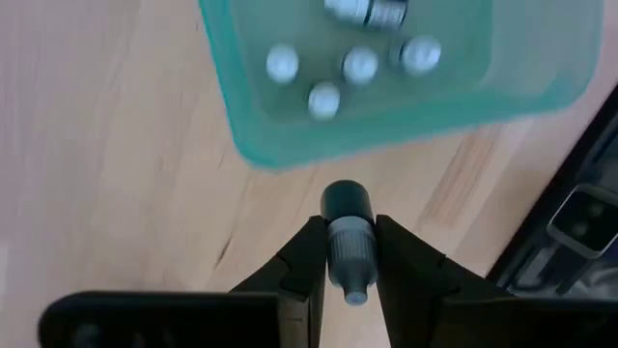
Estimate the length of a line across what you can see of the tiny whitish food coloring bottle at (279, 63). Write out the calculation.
Physical span ~ 1.9 cm
Edge pixels: (266, 63), (298, 63)
Apparent span = 298 - 266 = 32 px
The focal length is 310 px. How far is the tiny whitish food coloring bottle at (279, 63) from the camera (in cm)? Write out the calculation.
Depth = focal length * physical span / apparent span = 310 * 1.9 / 32 = 18.4 cm
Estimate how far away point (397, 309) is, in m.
0.067
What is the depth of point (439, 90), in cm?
22.2
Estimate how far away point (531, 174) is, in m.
0.258
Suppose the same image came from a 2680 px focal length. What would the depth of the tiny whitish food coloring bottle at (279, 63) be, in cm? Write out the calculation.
Depth = focal length * physical span / apparent span = 2680 * 1.9 / 32 = 159.1 cm
